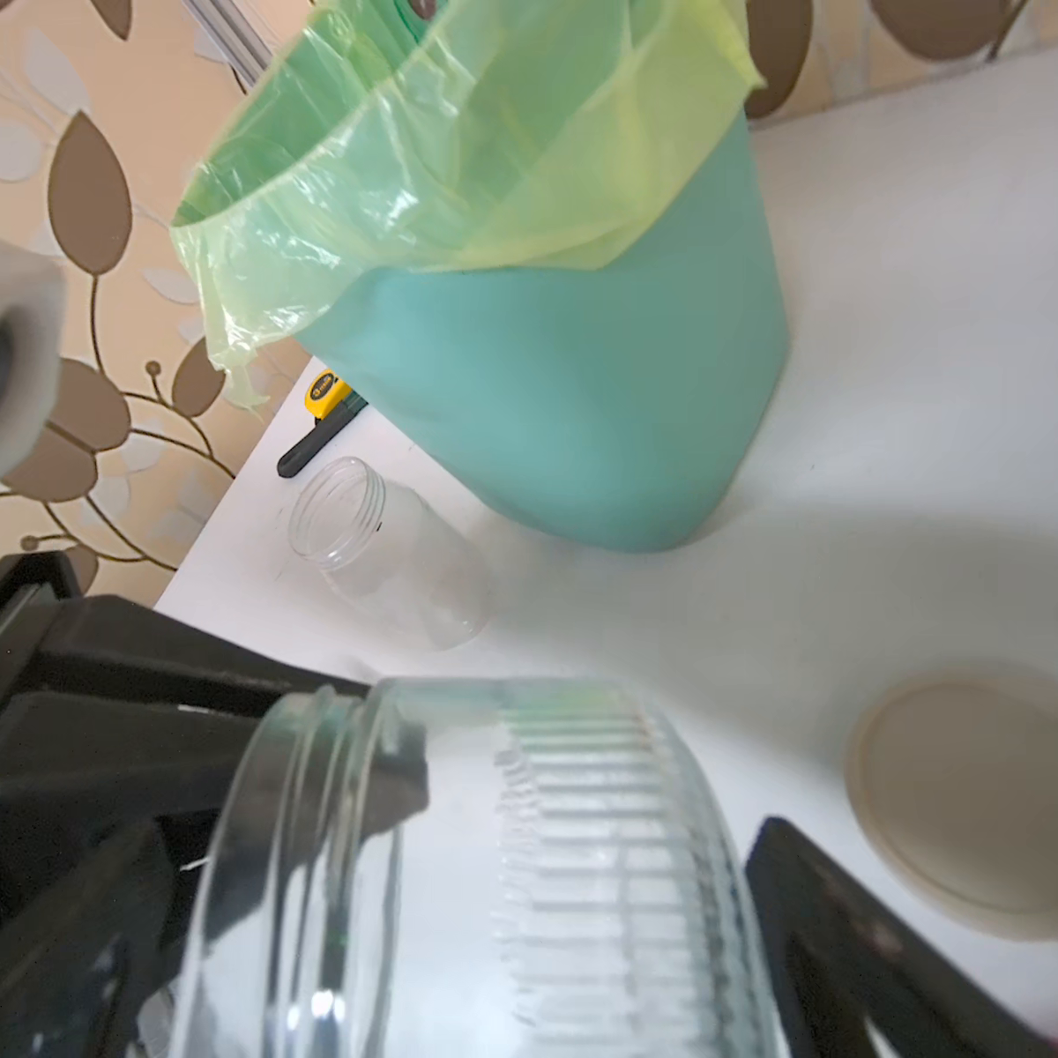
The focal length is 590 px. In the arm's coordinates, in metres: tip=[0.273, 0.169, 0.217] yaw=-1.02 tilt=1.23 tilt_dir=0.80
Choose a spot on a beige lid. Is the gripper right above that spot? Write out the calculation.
Beige lid: at (994, 795)
Where the gripper would land: (769, 969)
Offset right in the picture ~ 0.091 m
Offset up in the picture ~ 0.044 m
Picture right, in the arm's axes = (cos(yaw), sin(yaw)) = (cos(-1.02), sin(-1.02)) = (0.523, -0.852)
Picture up, in the arm's axes = (-sin(yaw), cos(yaw)) = (0.852, 0.523)
Move = offset right * picture right + offset up * picture up = 0.091 * (0.523, -0.852) + 0.044 * (0.852, 0.523) = (0.085, -0.055) m
Goal = tip + move = (0.273, 0.169) + (0.085, -0.055) = (0.358, 0.114) m
Distance to move = sqrt(0.085**2 + (-0.055)**2) = 0.101 m
Lined up (within 0.02 m)? 0.101 >= 0.02, so no
